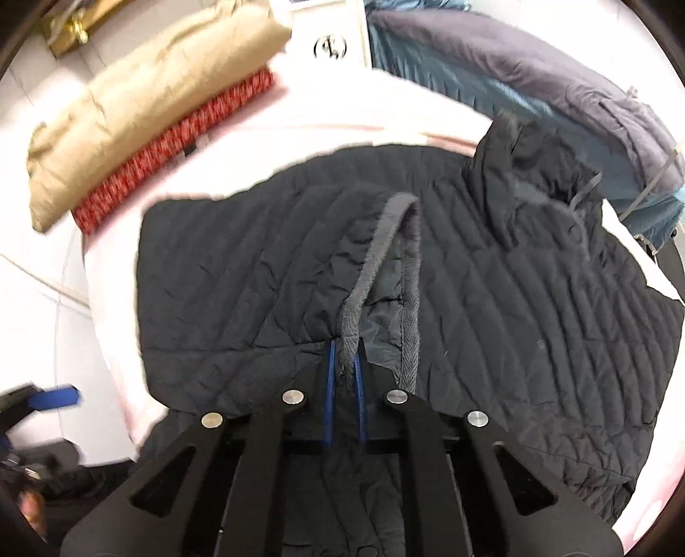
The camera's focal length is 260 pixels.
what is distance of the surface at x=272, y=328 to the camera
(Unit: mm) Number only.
162
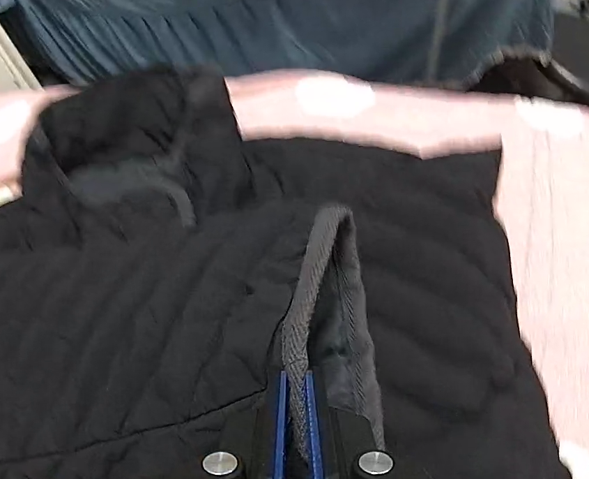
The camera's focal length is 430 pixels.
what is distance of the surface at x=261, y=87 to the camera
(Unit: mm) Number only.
365
